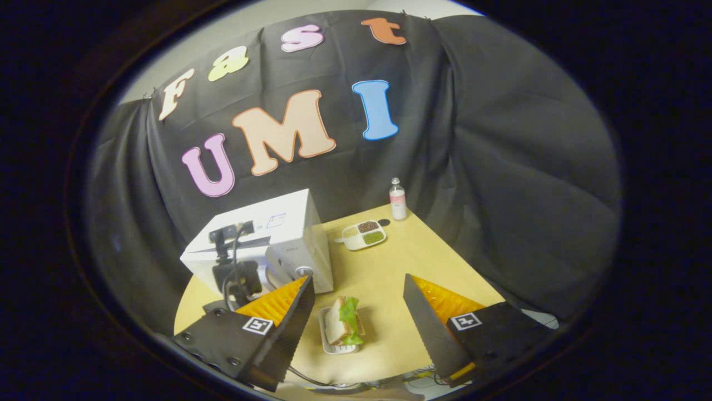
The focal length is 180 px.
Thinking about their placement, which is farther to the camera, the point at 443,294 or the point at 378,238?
the point at 378,238

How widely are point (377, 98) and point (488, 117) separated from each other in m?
0.462

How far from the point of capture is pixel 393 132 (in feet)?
2.197

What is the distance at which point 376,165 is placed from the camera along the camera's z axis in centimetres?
72.5

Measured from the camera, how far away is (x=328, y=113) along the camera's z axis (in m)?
0.579

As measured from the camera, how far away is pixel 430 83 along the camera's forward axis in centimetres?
55.7

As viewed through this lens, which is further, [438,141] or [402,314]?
[438,141]

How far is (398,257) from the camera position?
0.515m

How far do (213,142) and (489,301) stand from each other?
1081 millimetres

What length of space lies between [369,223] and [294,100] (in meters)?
0.617

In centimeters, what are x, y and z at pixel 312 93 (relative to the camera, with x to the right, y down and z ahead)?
(-16.1, -47.1, 52.6)

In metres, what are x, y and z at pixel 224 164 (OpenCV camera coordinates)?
(-0.542, -0.189, 0.567)

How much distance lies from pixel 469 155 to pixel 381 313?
2.530 ft

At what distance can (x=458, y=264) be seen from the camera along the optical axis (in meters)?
0.418

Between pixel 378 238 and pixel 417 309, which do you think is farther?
pixel 378 238

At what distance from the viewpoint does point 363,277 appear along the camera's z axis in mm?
472

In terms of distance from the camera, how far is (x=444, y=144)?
714 mm

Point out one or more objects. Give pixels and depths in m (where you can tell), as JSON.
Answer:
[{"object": "sandwich", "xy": [342, 323]}, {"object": "divided dish", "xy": [364, 234], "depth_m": 0.646}, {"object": "microwave oven", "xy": [278, 234], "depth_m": 0.338}, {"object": "small tray", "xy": [339, 348]}, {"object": "bottle", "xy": [397, 199], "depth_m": 0.634}]
